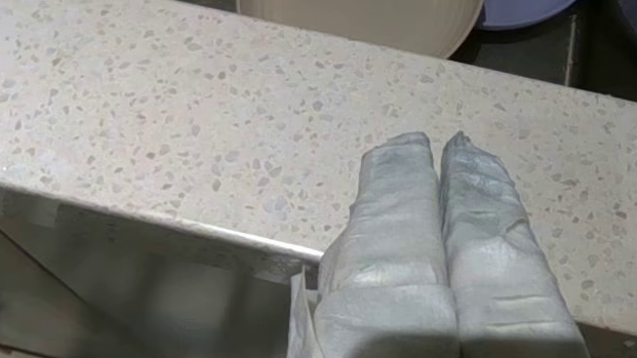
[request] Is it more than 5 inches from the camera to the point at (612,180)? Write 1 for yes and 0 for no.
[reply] 1
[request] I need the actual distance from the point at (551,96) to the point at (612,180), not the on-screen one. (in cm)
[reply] 4.4 centimeters
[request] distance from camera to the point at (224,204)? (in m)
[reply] 0.256 meters
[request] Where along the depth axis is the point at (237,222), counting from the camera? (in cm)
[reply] 25.3 centimeters
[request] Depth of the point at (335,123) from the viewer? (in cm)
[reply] 27.0 centimeters
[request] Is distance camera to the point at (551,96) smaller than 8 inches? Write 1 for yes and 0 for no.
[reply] 0
